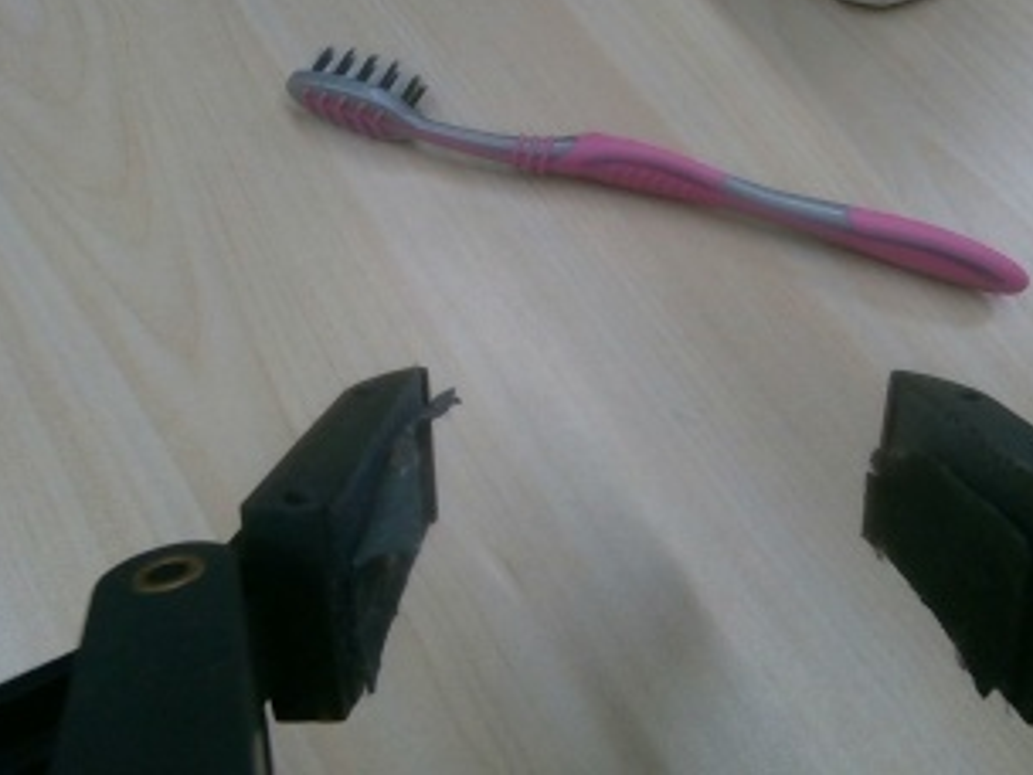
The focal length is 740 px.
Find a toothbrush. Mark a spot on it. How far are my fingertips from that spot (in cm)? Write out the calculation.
Where the fingertips would meet: at (644, 410), depth: about 11.2 cm
Toothbrush: at (630, 164), depth: about 17.9 cm
Ahead = object depth - fingertip depth = 17.9 - 11.2 = 6.7 cm
Right of the fingertips: about 0.2 cm
Down from the fingertips: about -5.5 cm
Straight-line distance = sqrt(ahead^2 + right^2 + down^2) = sqrt(6.7^2 + 0.2^2 + (-5.5)^2) = 8.7 cm
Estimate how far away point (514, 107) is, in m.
0.193
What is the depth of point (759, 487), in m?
0.158
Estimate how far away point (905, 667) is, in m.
0.145
